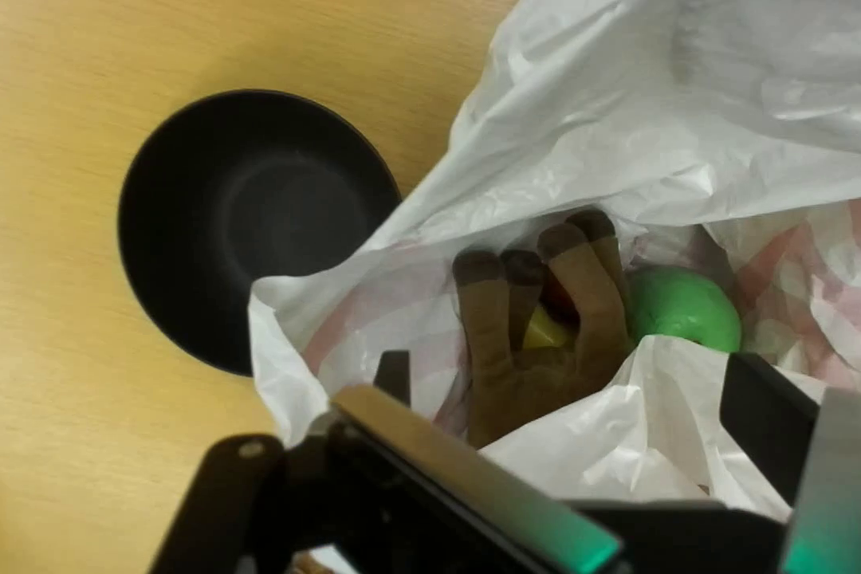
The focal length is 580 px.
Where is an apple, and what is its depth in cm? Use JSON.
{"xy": [683, 307], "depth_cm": 34.4}
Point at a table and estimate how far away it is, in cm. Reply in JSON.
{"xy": [26, 119], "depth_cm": 39.8}
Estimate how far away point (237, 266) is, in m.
0.409
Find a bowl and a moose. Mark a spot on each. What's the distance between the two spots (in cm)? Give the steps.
Bowl: at (173, 208), depth: about 37.6 cm
Moose: at (540, 378), depth: about 34.0 cm
Offset across the image: about 25.3 cm
Depth offset = 37.6 - 34.0 = 3.6 cm
Distance = sqrt(offset across the image^2 + depth offset^2) = sqrt(25.3^2 + 3.6^2) = 25.6 cm
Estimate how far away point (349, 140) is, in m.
0.357
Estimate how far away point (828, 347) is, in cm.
29.2
